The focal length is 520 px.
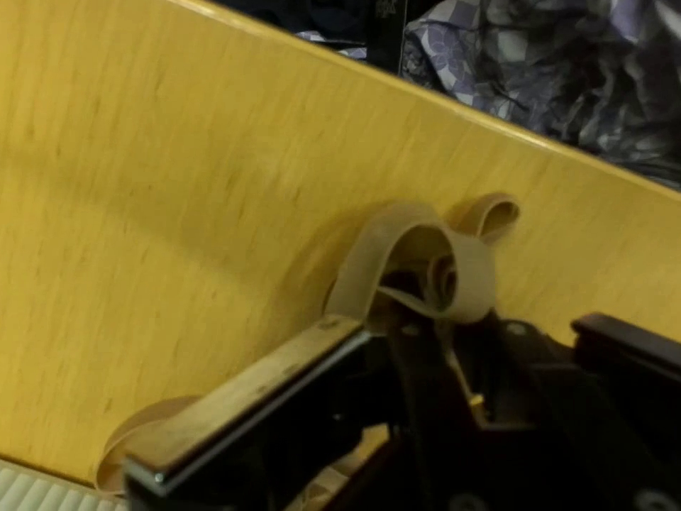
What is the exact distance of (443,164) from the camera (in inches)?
6.10

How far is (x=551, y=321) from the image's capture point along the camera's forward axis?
175 millimetres

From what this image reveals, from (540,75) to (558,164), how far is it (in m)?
0.139

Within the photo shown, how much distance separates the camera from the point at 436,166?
155 mm

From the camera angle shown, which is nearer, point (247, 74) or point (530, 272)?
point (247, 74)

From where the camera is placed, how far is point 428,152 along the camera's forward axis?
154mm

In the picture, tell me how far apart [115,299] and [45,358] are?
0.036 metres

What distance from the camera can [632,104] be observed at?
23.2 centimetres

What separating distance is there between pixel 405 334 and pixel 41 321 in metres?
0.127

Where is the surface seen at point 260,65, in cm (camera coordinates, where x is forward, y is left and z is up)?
(14.5, 2.2, 5.3)

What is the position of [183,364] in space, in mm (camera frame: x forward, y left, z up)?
(183, 55, -38)

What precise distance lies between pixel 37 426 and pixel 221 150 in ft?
0.420

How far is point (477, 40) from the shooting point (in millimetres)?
300

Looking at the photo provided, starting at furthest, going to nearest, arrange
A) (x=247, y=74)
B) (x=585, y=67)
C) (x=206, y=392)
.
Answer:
(x=585, y=67), (x=206, y=392), (x=247, y=74)

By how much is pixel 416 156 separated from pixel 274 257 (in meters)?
0.055

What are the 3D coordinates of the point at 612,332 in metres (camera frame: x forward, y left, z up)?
(0.121, -0.064, -0.018)

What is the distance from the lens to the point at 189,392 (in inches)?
7.39

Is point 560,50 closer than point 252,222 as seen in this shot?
No

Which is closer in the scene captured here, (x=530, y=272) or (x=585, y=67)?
(x=530, y=272)

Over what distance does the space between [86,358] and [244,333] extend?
0.056 metres

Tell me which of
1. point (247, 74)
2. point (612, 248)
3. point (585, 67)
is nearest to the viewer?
point (247, 74)

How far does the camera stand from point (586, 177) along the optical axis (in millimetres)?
157

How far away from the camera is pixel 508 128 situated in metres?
0.152
